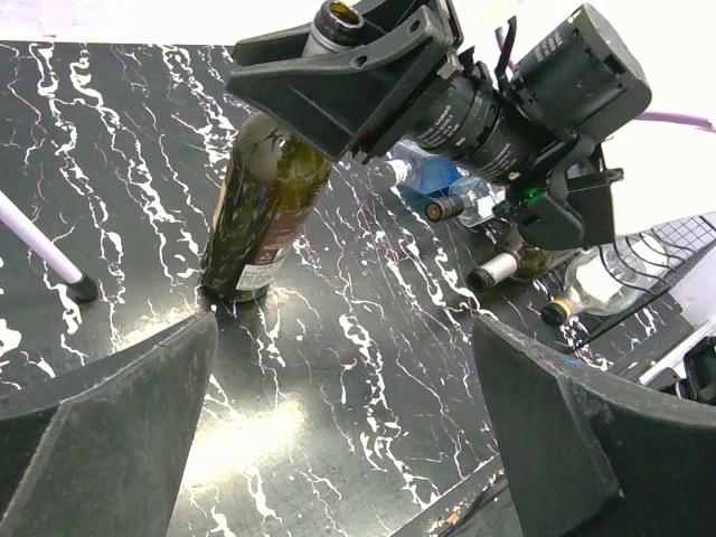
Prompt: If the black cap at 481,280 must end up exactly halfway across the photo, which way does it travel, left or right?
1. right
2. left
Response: 2

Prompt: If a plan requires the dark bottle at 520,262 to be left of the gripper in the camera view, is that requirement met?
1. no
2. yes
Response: 1

